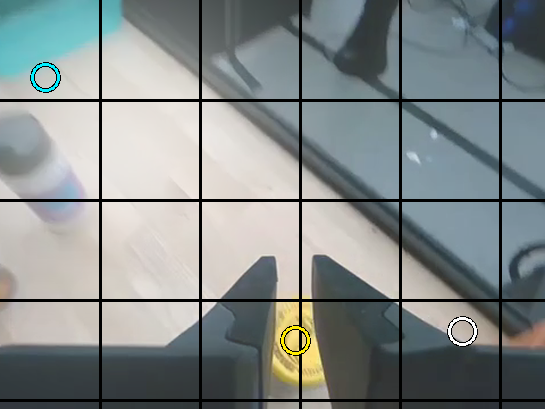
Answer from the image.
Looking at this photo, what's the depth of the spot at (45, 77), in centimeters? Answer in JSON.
{"value_cm": 42.3}
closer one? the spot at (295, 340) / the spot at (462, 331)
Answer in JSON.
{"value": "spot at (295, 340)"}
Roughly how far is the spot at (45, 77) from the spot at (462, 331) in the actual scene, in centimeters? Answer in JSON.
{"value_cm": 51.5}
